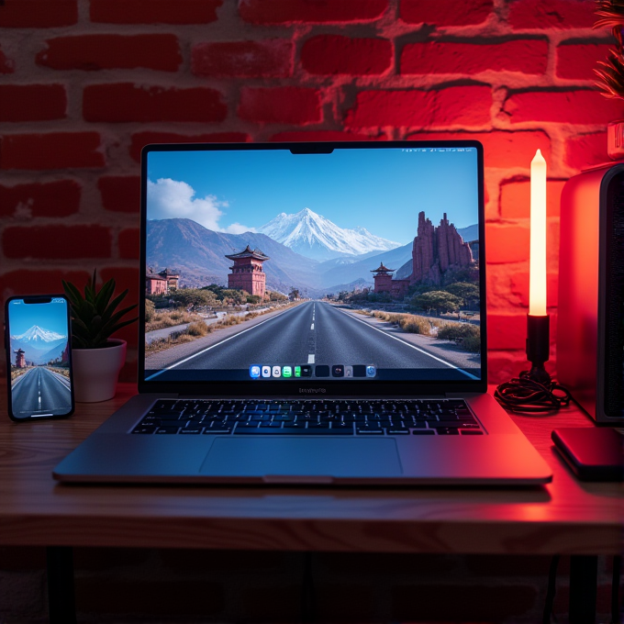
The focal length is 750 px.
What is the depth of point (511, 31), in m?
0.893
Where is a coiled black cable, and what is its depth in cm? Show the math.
Position in the image: (531, 395)
Edges: (494, 393), (571, 398)
Apparent span = sqrt((571 - 494)^2 + (398 - 393)^2) = 77 px
Actual span: about 8.2 cm
Distance from the camera = focal length * actual span / apparent span = 750 * 8.2 / 77 = 79.9 cm
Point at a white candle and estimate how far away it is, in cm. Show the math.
Position in the image: (538, 238)
Edges: (538, 150), (538, 315)
Apparent span = 315 - 150 = 165 px
Actual span: about 18.0 cm
Distance from the camera = focal length * actual span / apparent span = 750 * 18.0 / 165 = 81.8 cm
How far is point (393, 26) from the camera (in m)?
0.898
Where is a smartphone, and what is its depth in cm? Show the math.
Position in the image: (39, 357)
Edges: (36, 296), (40, 417)
Apparent span = sqrt((40 - 36)^2 + (417 - 296)^2) = 121 px
Actual span: about 12.5 cm
Distance from the camera = focal length * actual span / apparent span = 750 * 12.5 / 121 = 77.5 cm
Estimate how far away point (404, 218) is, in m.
0.810
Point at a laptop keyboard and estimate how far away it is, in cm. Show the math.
Position in the image: (308, 418)
Edges: (143, 418), (476, 421)
Apparent span = sqrt((476 - 143)^2 + (421 - 418)^2) = 333 px
Actual span: about 31.6 cm
Distance from the camera = focal length * actual span / apparent span = 750 * 31.6 / 333 = 71.2 cm
